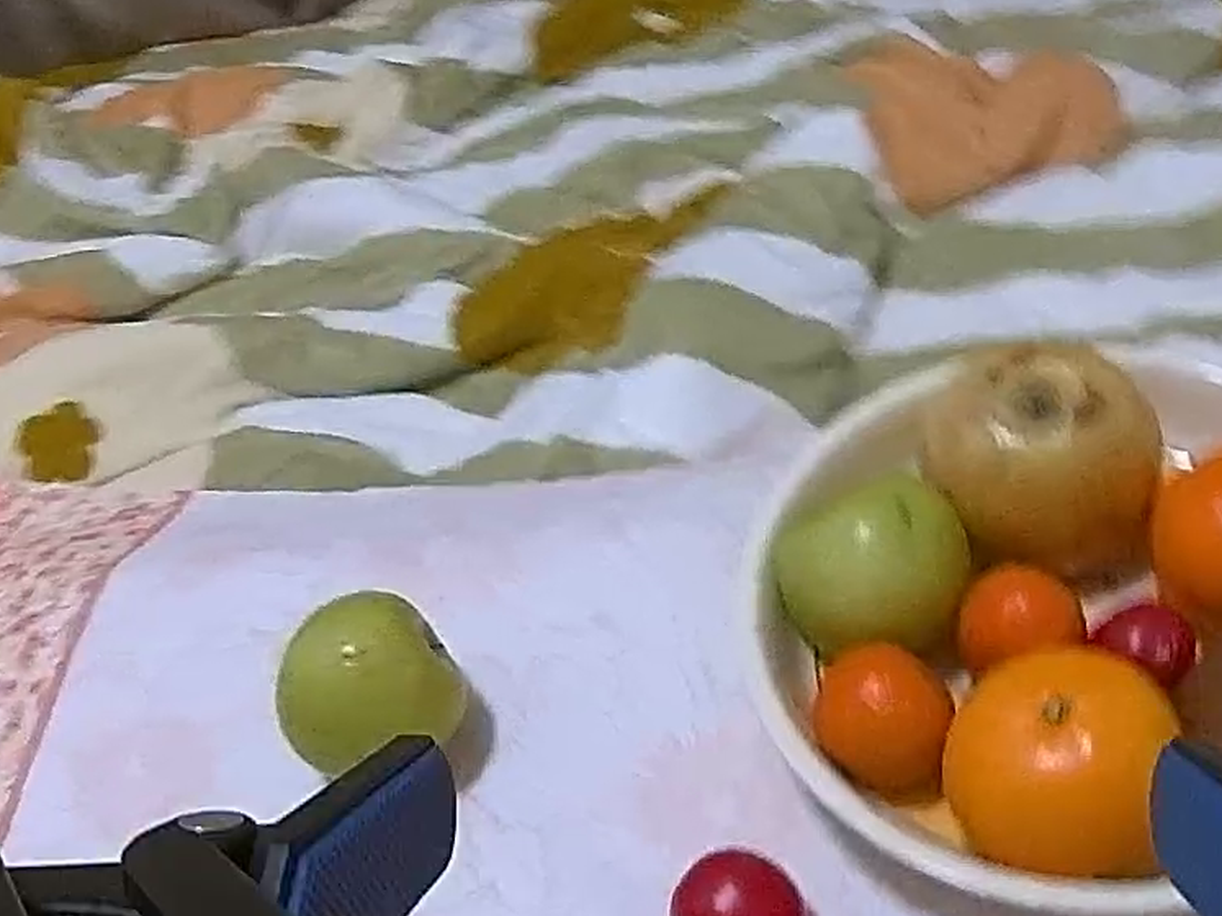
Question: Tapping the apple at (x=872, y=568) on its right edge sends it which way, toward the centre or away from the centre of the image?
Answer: toward the centre

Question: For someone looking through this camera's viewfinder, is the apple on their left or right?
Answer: right

